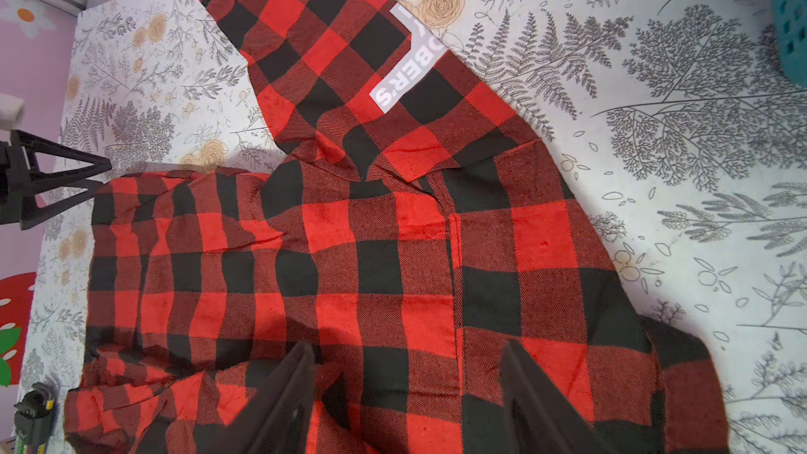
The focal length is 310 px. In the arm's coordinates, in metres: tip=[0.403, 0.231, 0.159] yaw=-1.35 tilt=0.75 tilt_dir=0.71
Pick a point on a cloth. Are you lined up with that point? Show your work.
Cloth: pixel (414, 246)
Where the gripper would land if lowered vertically: (480, 294)
Offset right in the picture ≈ -0.050 m
Offset up in the picture ≈ 0.030 m
Picture right, in the arm's axes = (cos(yaw), sin(yaw)) = (cos(-1.35), sin(-1.35)) = (0.219, -0.976)
Picture up, in the arm's axes = (-sin(yaw), cos(yaw)) = (0.976, 0.219)
Move = offset right * picture right + offset up * picture up = -0.050 * (0.219, -0.976) + 0.030 * (0.976, 0.219) = (0.018, 0.055) m
Goal = tip + move = (0.403, 0.231) + (0.018, 0.055) = (0.421, 0.286) m
Length of the move = sqrt(0.018^2 + 0.055^2) = 0.058 m
Lined up (within 0.02 m)? 0.058 >= 0.02, so no
